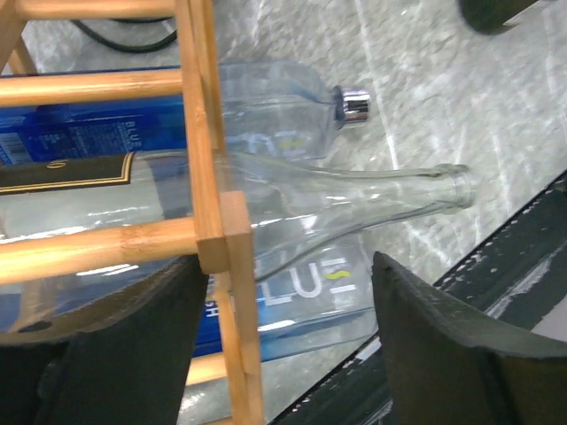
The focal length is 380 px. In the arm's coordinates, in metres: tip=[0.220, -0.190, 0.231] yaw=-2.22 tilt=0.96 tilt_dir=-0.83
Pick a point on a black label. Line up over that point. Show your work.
Black label: pixel (59, 174)
Going straight down, the gripper lands at: (244, 244)
Error right in the picture ≈ -0.093 m
Error up in the picture ≈ 0.033 m
Picture right, in the arm's axes = (cos(yaw), sin(yaw)) = (cos(-2.22), sin(-2.22)) = (-0.605, -0.797)
Picture up, in the arm's axes = (-sin(yaw), cos(yaw)) = (0.797, -0.605)
Move = error right * picture right + error up * picture up = -0.093 * (-0.605, -0.797) + 0.033 * (0.797, -0.605) = (0.083, 0.054) m
Goal = tip + move = (0.220, -0.190) + (0.083, 0.054) = (0.303, -0.136) m
Distance to move = sqrt(0.083^2 + 0.054^2) = 0.099 m
Lined up before the move (within 0.02 m)? 0.099 >= 0.02, so no
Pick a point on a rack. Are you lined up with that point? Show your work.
Rack: pixel (211, 235)
Going straight down, the gripper lands at: (244, 244)
Error right in the picture ≈ -0.029 m
Error up in the picture ≈ 0.009 m
Picture right, in the arm's axes = (cos(yaw), sin(yaw)) = (cos(-2.22), sin(-2.22)) = (-0.605, -0.797)
Picture up, in the arm's axes = (-sin(yaw), cos(yaw)) = (0.797, -0.605)
Move = error right * picture right + error up * picture up = -0.029 * (-0.605, -0.797) + 0.009 * (0.797, -0.605) = (0.025, 0.018) m
Goal = tip + move = (0.220, -0.190) + (0.025, 0.018) = (0.245, -0.172) m
Distance to move = sqrt(0.025^2 + 0.018^2) = 0.031 m
Lined up (within 0.02 m)? 0.031 >= 0.02, so no
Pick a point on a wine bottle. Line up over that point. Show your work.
Wine bottle: pixel (81, 130)
Going straight down, the gripper lands at: (244, 244)
Error right in the picture ≈ -0.109 m
Error up in the picture ≈ 0.071 m
Picture right, in the arm's axes = (cos(yaw), sin(yaw)) = (cos(-2.22), sin(-2.22)) = (-0.605, -0.797)
Picture up, in the arm's axes = (-sin(yaw), cos(yaw)) = (0.797, -0.605)
Move = error right * picture right + error up * picture up = -0.109 * (-0.605, -0.797) + 0.071 * (0.797, -0.605) = (0.123, 0.044) m
Goal = tip + move = (0.220, -0.190) + (0.123, 0.044) = (0.343, -0.146) m
Distance to move = sqrt(0.123^2 + 0.044^2) = 0.131 m
Lined up before the move (within 0.02 m)? 0.131 >= 0.02, so no
